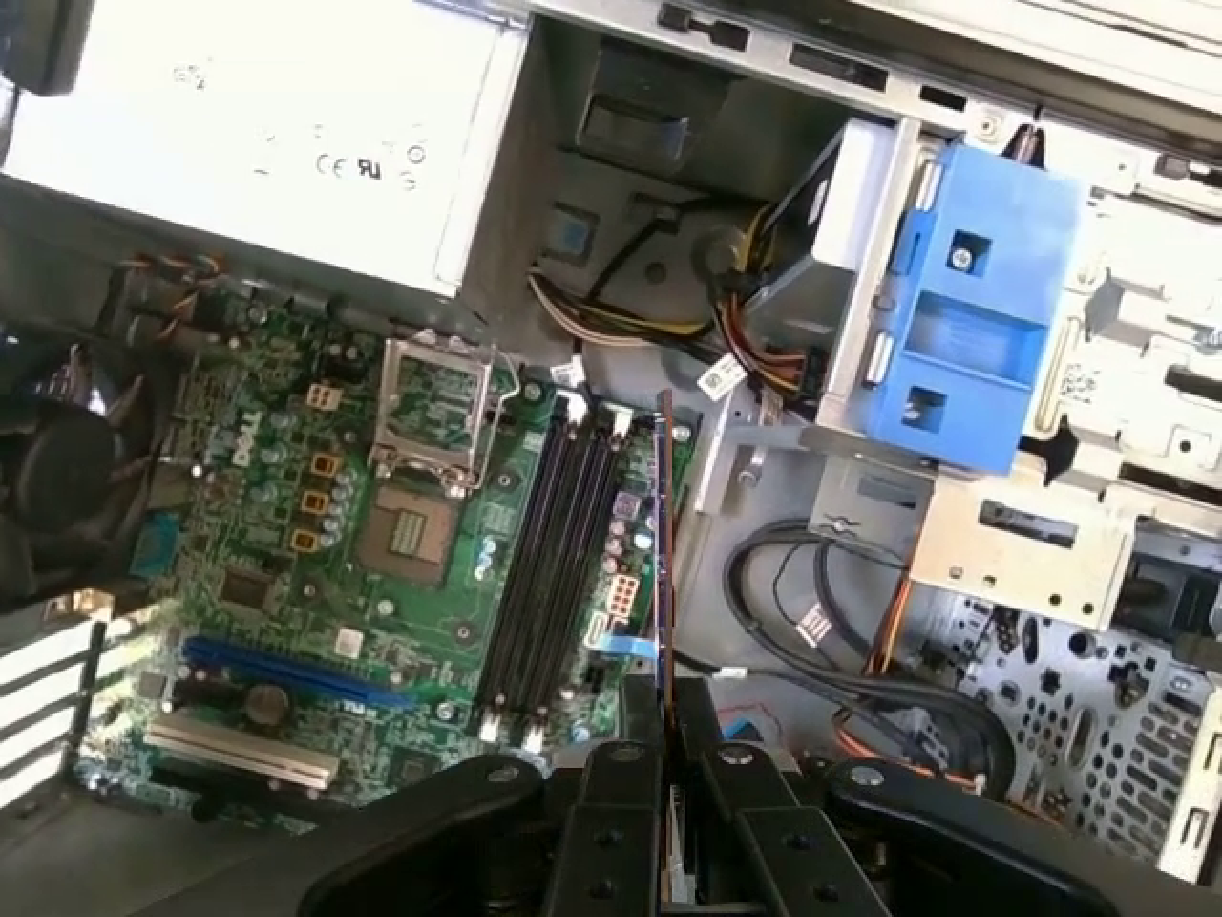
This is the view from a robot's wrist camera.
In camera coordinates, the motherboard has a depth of 0.35 meters.
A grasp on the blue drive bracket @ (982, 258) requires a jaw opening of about 0.04 meters.
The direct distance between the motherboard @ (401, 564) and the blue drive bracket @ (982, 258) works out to 0.27 meters.
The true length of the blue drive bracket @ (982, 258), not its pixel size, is 0.08 meters.
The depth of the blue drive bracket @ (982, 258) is 0.20 meters.
